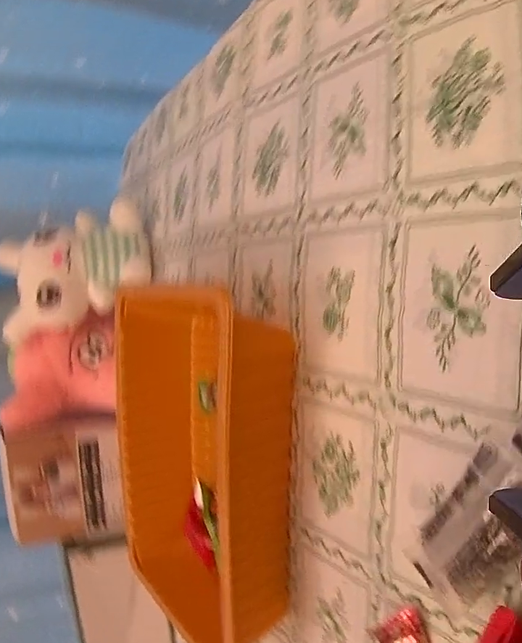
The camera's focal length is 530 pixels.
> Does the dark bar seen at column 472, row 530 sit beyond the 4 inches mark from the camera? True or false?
true
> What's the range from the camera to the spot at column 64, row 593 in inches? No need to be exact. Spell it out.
thirty-seven inches
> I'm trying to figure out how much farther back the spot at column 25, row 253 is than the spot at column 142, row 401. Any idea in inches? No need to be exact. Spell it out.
four inches
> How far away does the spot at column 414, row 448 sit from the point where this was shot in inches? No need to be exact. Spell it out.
ten inches
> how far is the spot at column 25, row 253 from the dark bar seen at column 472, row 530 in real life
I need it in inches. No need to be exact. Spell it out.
twenty-two inches
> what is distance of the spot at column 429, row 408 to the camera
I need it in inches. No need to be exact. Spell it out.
ten inches
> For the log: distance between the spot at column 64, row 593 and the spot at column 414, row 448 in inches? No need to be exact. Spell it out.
thirty-eight inches
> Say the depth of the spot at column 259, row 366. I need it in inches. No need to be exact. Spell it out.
thirteen inches
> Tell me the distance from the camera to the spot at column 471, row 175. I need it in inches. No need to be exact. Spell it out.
nine inches
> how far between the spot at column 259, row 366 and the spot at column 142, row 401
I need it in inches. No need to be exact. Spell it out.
eight inches
